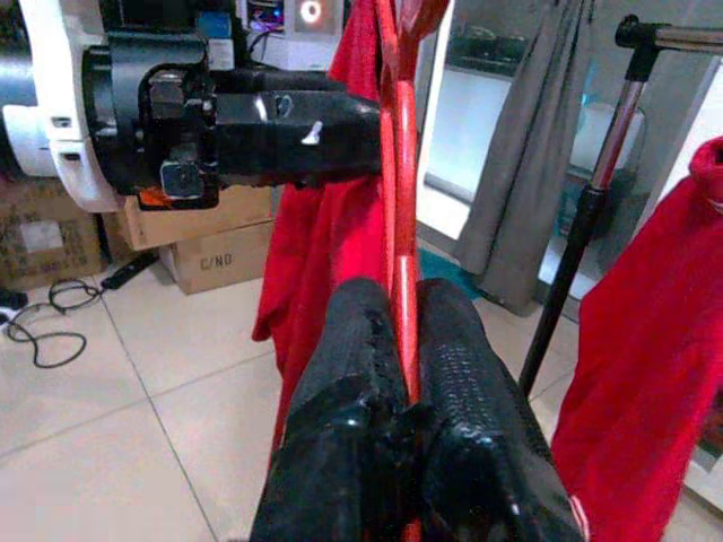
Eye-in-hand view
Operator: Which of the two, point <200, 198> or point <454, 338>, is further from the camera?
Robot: point <200, 198>
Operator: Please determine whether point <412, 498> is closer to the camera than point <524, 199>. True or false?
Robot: true
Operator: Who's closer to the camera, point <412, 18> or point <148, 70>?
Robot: point <412, 18>
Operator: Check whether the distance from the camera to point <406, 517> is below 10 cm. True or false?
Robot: true
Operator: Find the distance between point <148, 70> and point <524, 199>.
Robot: 126.3 cm
